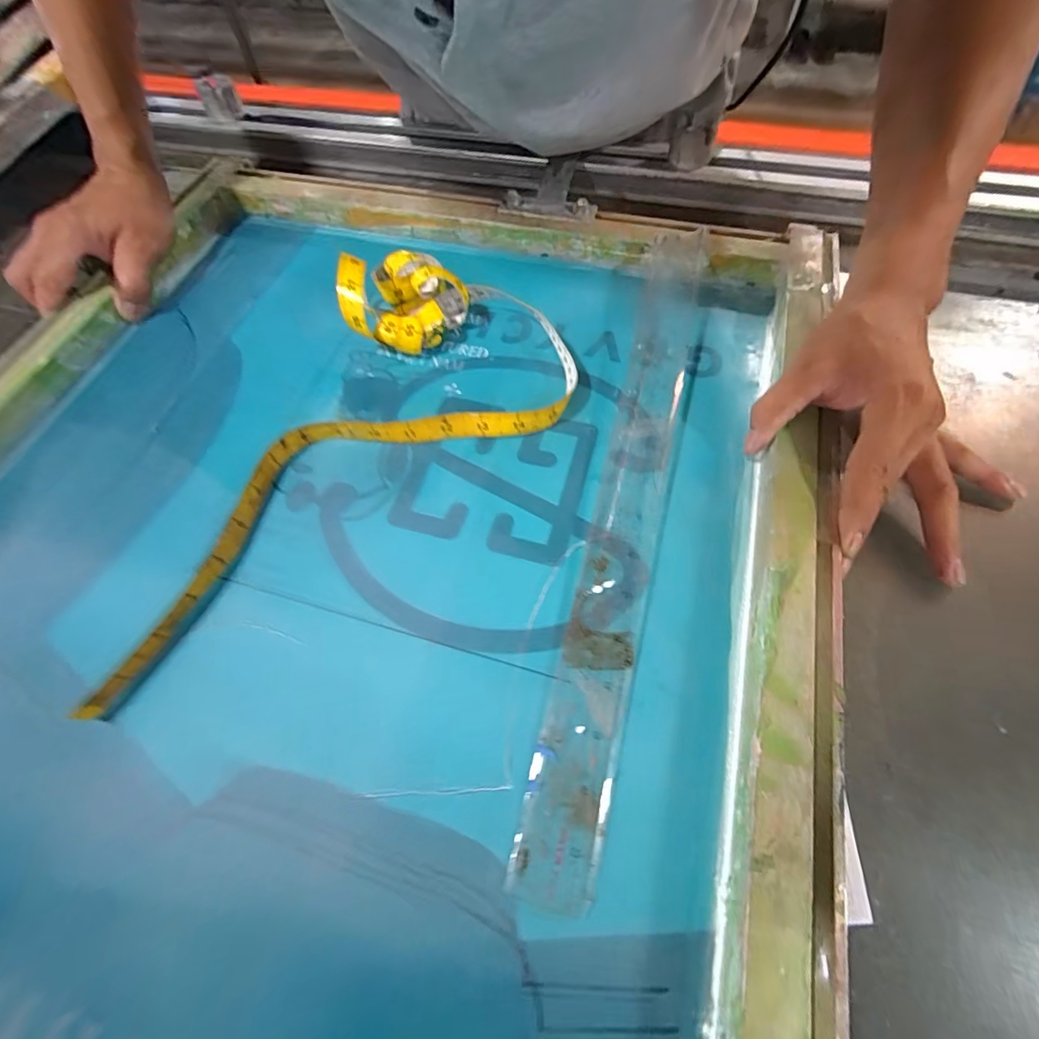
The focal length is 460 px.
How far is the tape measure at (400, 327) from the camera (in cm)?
30.4
